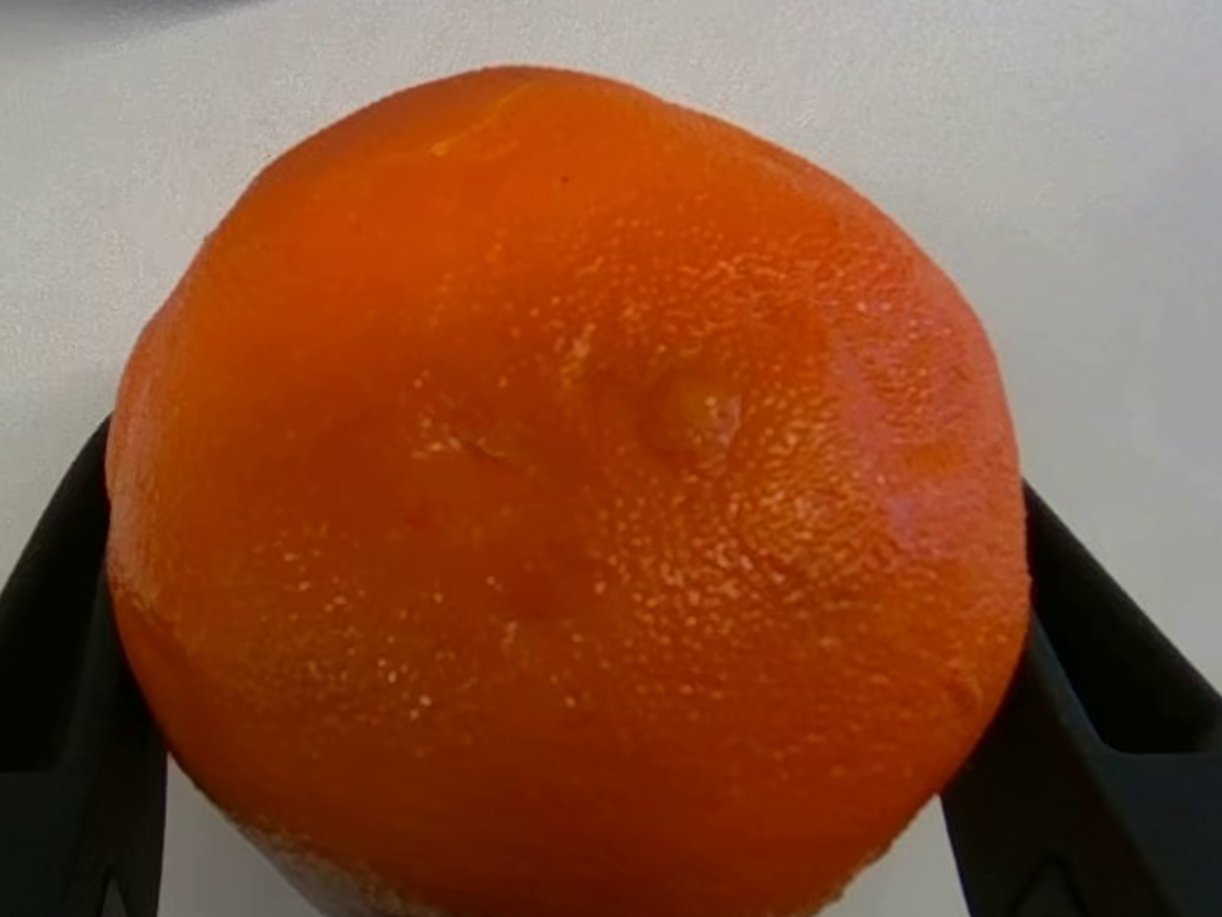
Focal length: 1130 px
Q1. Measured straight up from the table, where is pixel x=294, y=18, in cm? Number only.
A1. 0.0

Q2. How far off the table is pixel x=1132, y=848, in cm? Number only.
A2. 8.1

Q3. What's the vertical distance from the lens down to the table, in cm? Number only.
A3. 14.4

